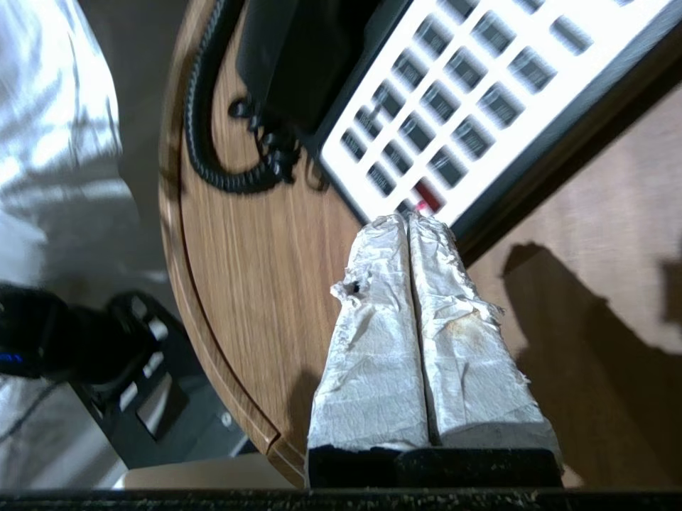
The red key seen at [426, 195] — depth? -> ~0.186 m.
What depth would a depth sensor at the camera report for the point at [118, 231]? -> ~0.579 m.
depth from camera for the point at [91, 94] -> ~0.465 m.
How far back from the lens is the point at [110, 247]? -> ~0.589 m.
is the point at [581, 170] more distant from the lens than the point at [500, 409]
(yes/no) -> Yes.
Estimate depth: the point at [208, 350]. -> ~0.323 m.
What distance is the point at [475, 106] from the camera at? -> ~0.166 m.
